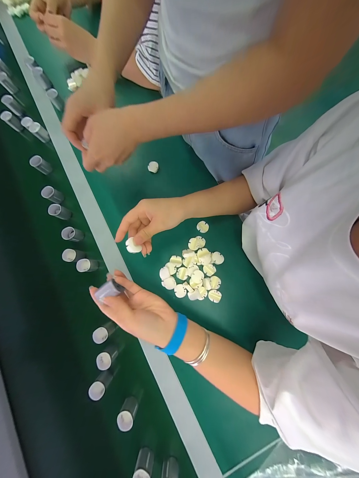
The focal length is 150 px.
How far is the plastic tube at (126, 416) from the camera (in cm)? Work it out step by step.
Endpoints: (132, 396), (122, 432)
True size ~ 7.2 cm
Apparent size = sqrt((132 - 122)**2 + (432 - 396)**2) = 37 px
Distance from the camera = focal length * true size / apparent size = 150 * 7.2 / 37 = 29.2 cm
